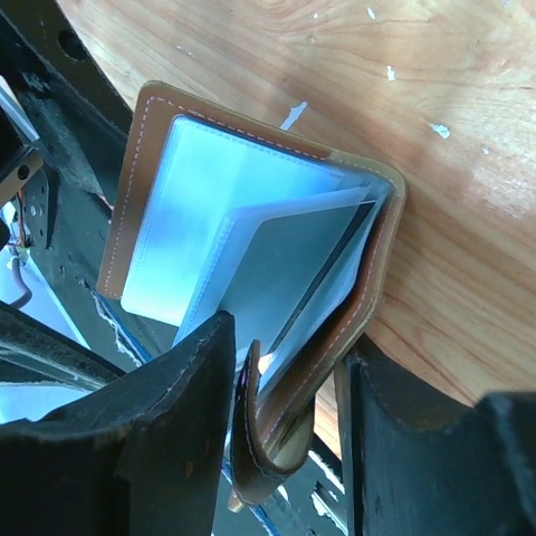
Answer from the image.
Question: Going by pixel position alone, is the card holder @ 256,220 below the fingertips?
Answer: no

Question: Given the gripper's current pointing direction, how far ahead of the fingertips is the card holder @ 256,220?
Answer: 0.8 centimeters

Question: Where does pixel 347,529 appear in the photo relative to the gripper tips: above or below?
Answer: below

